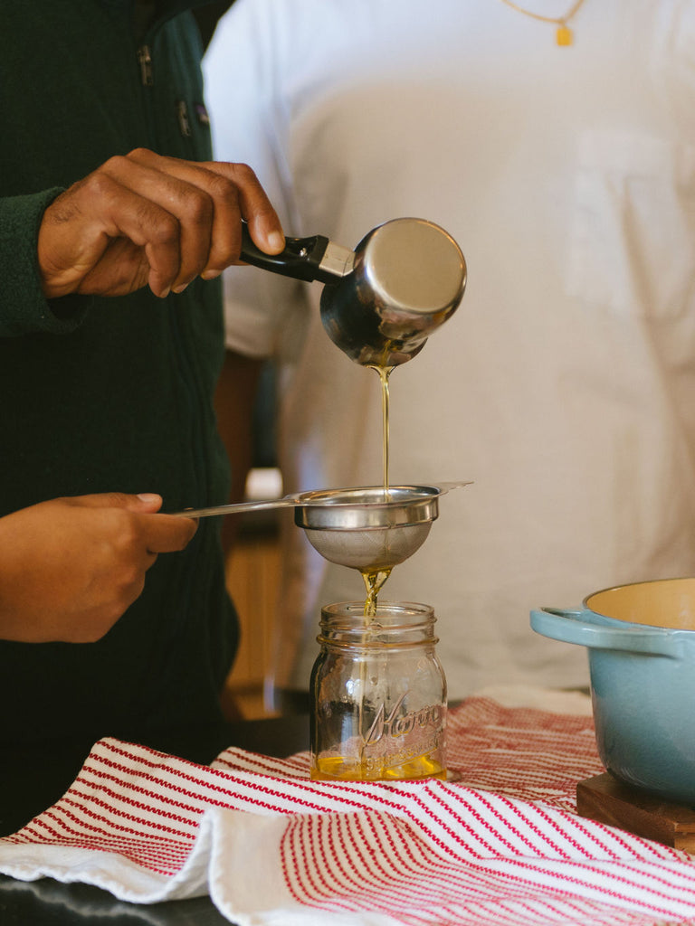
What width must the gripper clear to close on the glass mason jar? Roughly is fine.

0.08 metres

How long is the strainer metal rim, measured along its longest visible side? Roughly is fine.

0.08 metres

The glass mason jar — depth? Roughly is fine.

0.93 metres

